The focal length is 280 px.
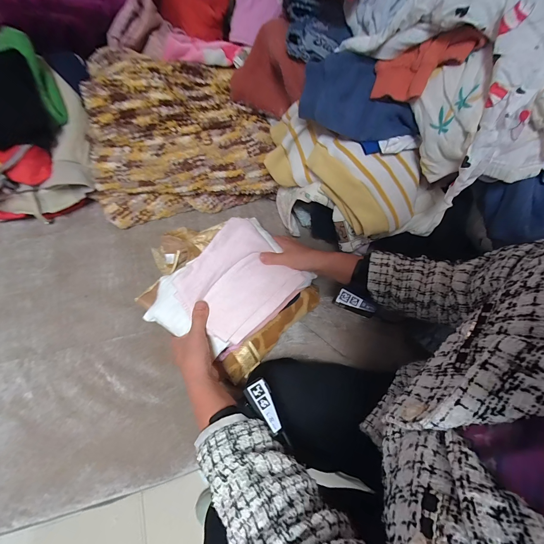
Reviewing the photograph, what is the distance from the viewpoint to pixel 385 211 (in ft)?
1.406

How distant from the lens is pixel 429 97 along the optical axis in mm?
359

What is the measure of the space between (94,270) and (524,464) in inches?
26.24

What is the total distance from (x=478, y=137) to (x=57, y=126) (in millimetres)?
677

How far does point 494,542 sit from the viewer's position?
0.460 ft

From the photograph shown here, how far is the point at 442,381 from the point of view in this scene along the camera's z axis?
0.243 meters

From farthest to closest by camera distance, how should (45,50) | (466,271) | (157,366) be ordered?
(45,50) → (157,366) → (466,271)

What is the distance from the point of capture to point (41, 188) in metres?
0.548

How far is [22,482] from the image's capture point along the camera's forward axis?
437mm

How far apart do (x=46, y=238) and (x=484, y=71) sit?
80.1cm

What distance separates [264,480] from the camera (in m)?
0.282

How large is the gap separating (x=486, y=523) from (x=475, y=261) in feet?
1.047

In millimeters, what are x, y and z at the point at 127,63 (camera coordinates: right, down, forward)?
(-281, -406, 542)

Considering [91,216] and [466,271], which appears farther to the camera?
[91,216]

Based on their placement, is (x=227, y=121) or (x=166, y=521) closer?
(x=227, y=121)

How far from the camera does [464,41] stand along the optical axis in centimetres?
32.6

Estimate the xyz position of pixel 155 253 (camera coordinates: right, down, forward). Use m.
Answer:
(-0.227, -0.037, 0.541)

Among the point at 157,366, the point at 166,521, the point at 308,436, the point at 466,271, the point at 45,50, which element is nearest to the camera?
the point at 466,271

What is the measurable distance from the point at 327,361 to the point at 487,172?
14.78 inches

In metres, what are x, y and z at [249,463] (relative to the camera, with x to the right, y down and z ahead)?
(-0.024, 0.201, 0.293)

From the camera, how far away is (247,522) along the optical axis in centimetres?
26.2

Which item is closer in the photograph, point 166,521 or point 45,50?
point 45,50

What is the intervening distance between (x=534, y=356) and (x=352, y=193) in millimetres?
306
